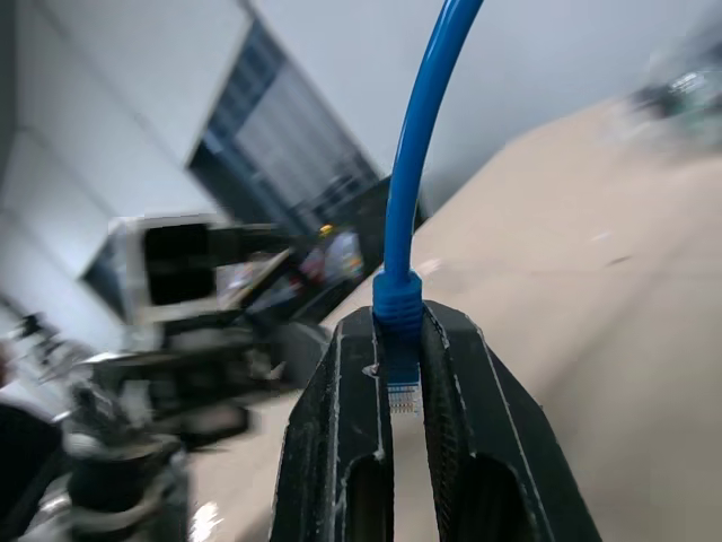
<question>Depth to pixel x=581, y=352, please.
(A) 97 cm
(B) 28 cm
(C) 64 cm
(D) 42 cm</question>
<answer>B</answer>
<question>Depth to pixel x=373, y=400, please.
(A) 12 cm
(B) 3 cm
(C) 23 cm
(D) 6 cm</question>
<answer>D</answer>
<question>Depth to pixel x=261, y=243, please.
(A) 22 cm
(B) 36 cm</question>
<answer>A</answer>
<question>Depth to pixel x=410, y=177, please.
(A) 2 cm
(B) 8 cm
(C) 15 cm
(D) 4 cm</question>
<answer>B</answer>
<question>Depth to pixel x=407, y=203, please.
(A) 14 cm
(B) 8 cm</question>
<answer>B</answer>
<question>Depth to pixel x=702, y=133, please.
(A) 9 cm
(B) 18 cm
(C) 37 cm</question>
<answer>C</answer>
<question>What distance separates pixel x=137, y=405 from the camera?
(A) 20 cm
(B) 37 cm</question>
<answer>A</answer>
